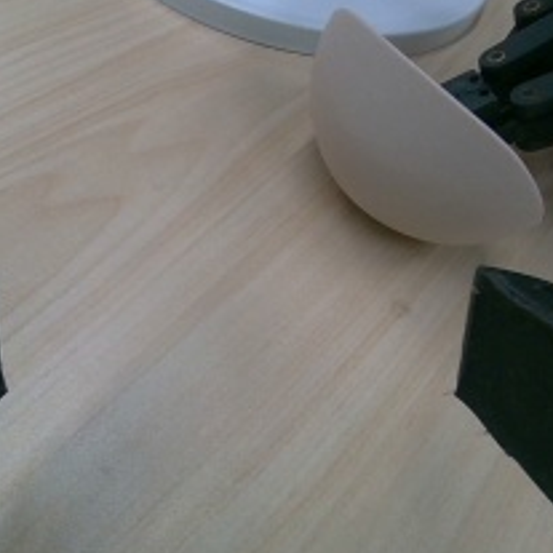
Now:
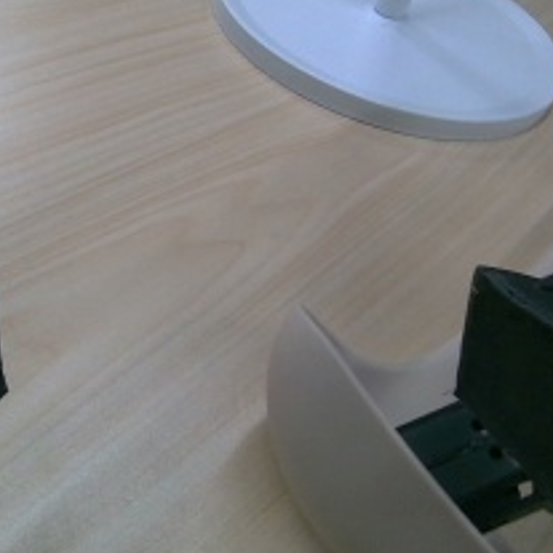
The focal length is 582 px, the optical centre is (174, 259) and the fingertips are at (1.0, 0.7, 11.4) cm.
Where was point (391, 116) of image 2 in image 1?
[299, 36]
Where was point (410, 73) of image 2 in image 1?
out of view
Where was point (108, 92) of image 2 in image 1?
out of view
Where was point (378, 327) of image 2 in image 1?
[279, 283]
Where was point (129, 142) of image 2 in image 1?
out of view
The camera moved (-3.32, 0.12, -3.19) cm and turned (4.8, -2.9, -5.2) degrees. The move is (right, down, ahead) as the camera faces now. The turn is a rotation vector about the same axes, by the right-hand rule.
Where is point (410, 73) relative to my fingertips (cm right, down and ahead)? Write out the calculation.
In image 1: out of view, so can't triangulate
Estimated depth ≈ 30.3 cm
Right of the camera ≈ 12.4 cm
Down from the camera ≈ -9.8 cm
From the fingertips = (right, down, depth) − fingertips = (12.4, -9.8, 30.3) − (1.0, 0.7, 11.4) = (11.4, -10.5, 18.9) cm
Would the fingertips close on that exact spot? no
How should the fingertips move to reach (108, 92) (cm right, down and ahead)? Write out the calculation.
In image 1: out of view, so can't triangulate
Estimated depth ≈ 26.9 cm
Right of the camera = (x − centre x) × depth / focal length = (108 − 174) × 26.9 / 582 = -3.1 cm
Down from the camera = (y − centre y) × depth / focal length = (92 − 259) × 26.9 / 582 = -7.7 cm
From the fingertips = (right, down, depth) − fingertips = (-3.1, -7.7, 26.9) − (1.0, 0.7, 11.4) = (-4.1, -8.4, 15.5) cm
Would the fingertips close on that exact spot? no
